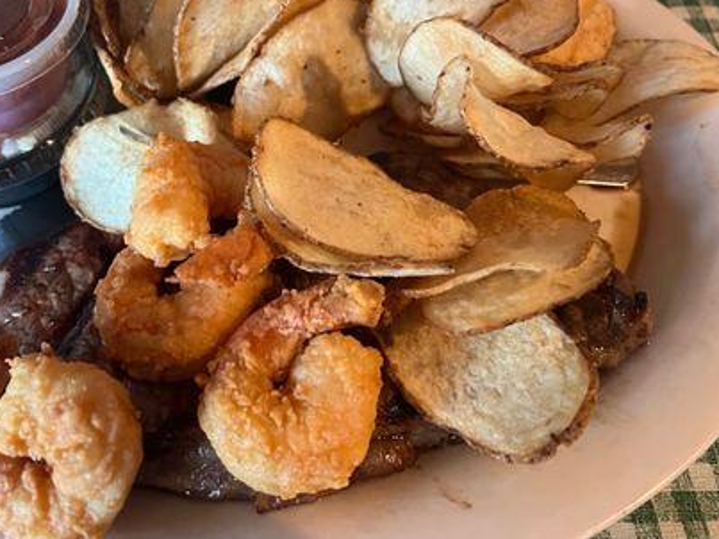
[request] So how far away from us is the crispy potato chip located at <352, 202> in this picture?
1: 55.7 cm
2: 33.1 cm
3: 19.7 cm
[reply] 2: 33.1 cm
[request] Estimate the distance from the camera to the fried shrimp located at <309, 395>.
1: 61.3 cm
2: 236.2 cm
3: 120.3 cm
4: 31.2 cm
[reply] 4: 31.2 cm
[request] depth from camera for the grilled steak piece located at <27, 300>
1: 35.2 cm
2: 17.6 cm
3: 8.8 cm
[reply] 1: 35.2 cm
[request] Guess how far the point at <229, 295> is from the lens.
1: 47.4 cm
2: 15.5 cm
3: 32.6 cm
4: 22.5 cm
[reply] 3: 32.6 cm
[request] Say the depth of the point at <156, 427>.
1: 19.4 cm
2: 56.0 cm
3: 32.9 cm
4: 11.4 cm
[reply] 3: 32.9 cm
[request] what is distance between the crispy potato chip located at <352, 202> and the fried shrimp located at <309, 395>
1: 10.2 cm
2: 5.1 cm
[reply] 2: 5.1 cm
